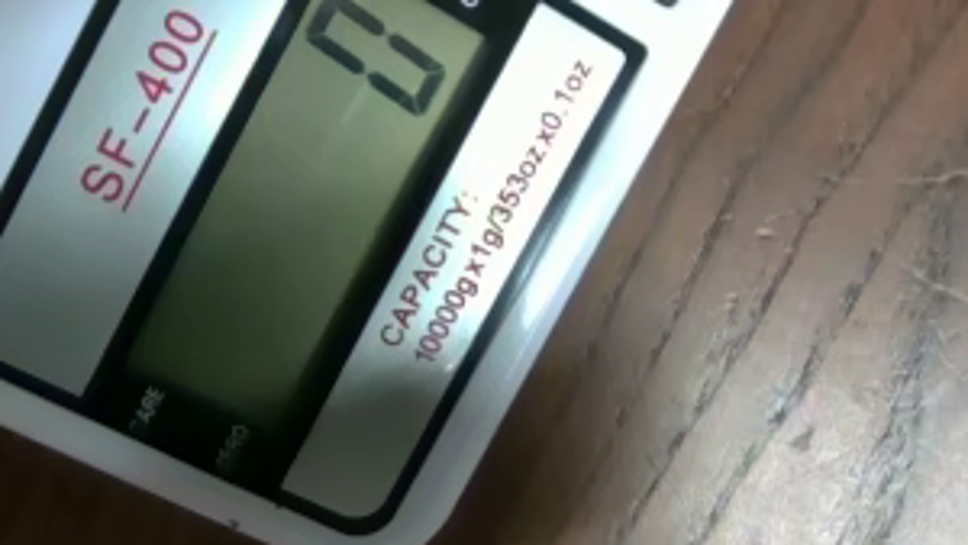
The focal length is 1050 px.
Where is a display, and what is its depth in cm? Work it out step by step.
Position in the image: (372, 62)
Endpoints: (226, 158), (384, 238)
Size in pixels = √((384 - 226)² + (238 - 158)²) = 177 px
Physical size ≈ 2.0 cm
Distance = focal length × physical size / size in pixels = 1050 × 2.0 / 177 = 11.9 cm
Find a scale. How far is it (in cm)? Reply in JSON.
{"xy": [159, 143], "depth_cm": 11.6}
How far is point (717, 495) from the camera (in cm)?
14.9
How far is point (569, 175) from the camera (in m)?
0.126
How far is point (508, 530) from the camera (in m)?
0.147
